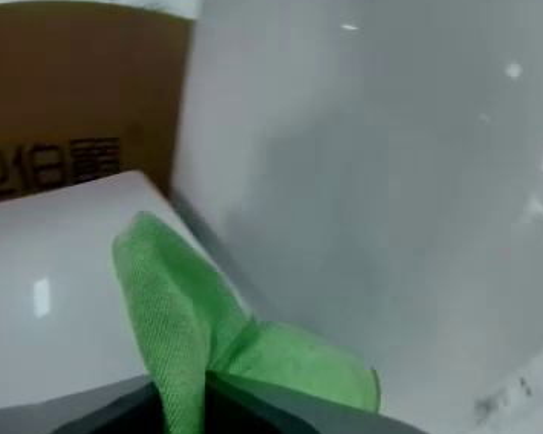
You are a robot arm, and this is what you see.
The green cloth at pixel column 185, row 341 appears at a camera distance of 80 mm.
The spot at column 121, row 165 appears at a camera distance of 318 mm.
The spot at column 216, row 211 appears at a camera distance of 225 mm.
